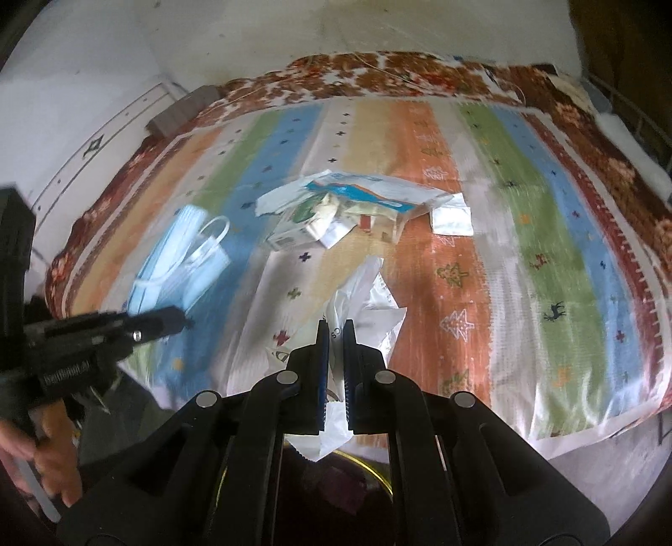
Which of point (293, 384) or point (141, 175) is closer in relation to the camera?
point (293, 384)

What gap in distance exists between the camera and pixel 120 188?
27.48 inches

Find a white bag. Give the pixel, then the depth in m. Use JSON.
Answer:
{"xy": [360, 294], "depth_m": 0.144}

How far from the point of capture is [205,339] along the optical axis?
300 mm

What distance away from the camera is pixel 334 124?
0.58 meters

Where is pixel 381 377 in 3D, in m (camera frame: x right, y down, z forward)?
(0.016, 0.037, 0.079)

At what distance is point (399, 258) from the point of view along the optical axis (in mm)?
323

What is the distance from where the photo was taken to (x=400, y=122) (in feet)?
1.77

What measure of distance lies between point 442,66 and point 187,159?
3.158 feet

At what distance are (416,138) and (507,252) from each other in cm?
32.5

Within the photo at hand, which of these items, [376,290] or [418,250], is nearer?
[376,290]

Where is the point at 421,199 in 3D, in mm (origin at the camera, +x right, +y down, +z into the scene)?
(98, -74, 269)

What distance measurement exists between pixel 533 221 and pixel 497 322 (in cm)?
19.9

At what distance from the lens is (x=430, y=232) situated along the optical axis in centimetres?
33.9

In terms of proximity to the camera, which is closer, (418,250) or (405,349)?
(405,349)

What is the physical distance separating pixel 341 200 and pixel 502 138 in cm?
47.5

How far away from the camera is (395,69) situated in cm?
74.6

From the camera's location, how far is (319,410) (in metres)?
0.07
